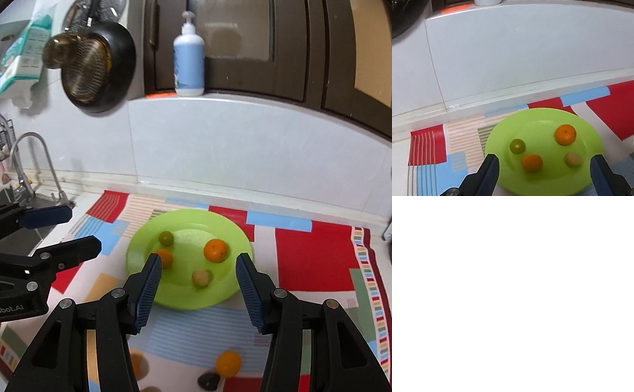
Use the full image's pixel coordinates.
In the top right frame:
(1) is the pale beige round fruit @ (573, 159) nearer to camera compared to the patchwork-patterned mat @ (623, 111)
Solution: yes
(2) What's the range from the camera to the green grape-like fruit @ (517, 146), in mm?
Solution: Maybe 315 millimeters.
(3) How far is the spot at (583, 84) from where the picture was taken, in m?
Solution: It's 0.449 meters away.
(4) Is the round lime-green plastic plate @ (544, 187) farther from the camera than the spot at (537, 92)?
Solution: no
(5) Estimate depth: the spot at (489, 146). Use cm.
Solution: Approximately 32.7 centimeters.
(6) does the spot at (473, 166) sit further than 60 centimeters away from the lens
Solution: no
